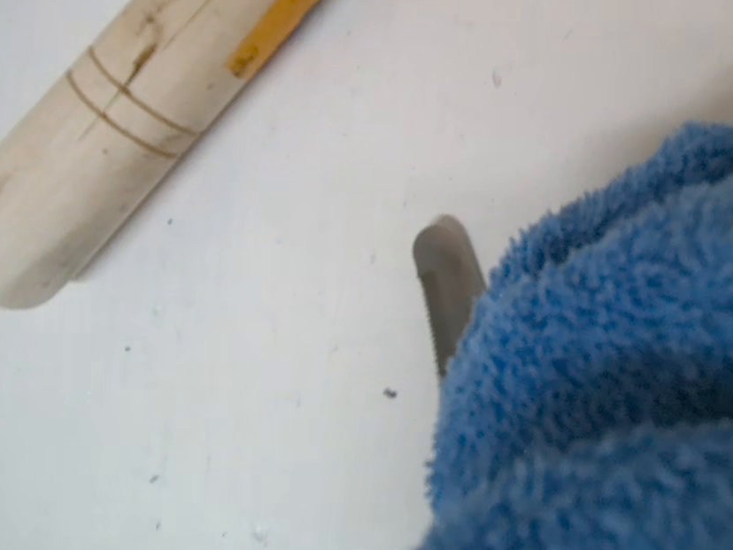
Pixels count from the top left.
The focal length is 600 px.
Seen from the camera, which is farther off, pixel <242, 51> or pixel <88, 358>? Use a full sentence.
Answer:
Looking at pixel <242, 51> and pixel <88, 358>, the one further back is pixel <88, 358>.
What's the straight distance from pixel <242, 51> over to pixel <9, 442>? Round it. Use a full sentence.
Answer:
distance from pixel <242, 51> to pixel <9, 442> is roughly 10 centimeters
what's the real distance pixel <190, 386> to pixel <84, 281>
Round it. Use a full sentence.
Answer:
The distance from pixel <190, 386> to pixel <84, 281> is 4 centimeters.
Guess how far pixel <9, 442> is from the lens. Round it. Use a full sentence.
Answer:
From where the picture was taken, pixel <9, 442> is about 16 centimeters away.
